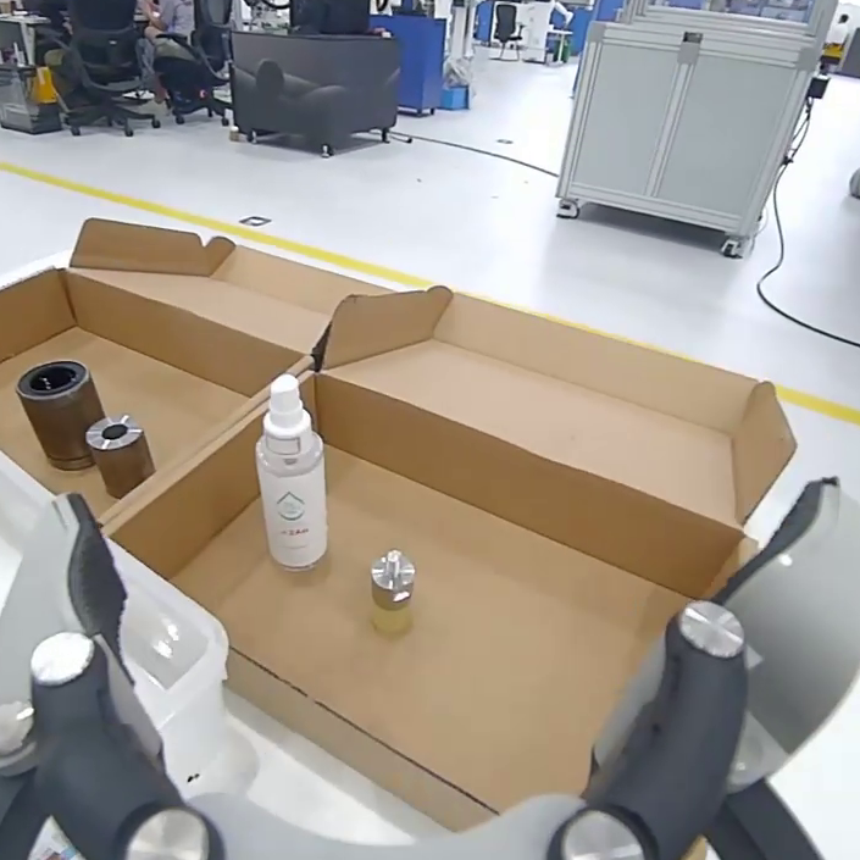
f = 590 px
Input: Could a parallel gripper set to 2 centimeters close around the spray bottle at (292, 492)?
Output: no
